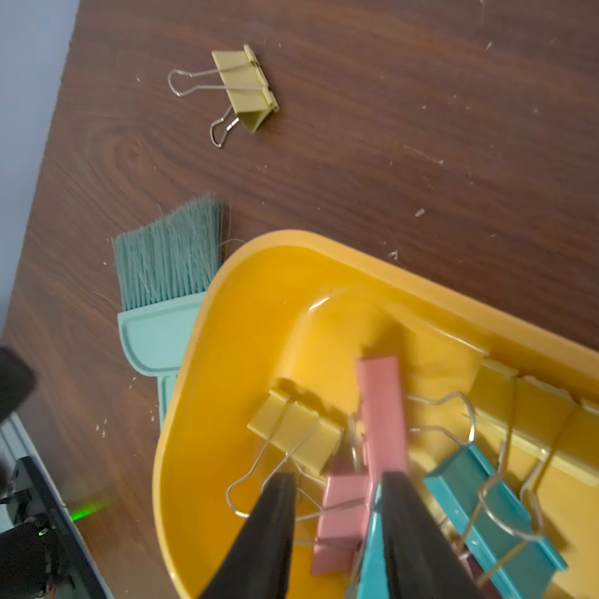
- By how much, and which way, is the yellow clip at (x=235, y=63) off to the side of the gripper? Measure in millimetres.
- 60 millimetres left
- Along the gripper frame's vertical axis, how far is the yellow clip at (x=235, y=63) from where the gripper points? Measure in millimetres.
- 121 millimetres up
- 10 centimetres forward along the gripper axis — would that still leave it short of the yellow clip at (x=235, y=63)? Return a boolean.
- true
